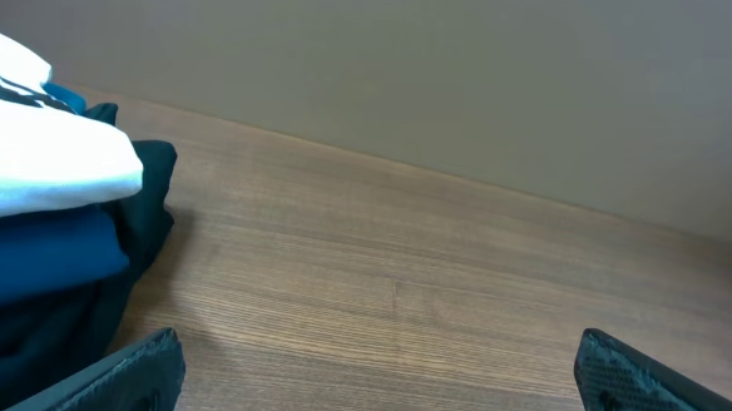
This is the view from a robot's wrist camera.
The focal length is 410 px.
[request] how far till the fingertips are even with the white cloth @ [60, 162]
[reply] Approximately 10.8 centimetres
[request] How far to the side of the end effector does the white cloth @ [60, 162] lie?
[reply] Left by 15.1 centimetres
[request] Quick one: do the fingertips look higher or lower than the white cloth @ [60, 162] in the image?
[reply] Lower
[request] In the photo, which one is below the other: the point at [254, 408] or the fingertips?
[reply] The point at [254, 408]
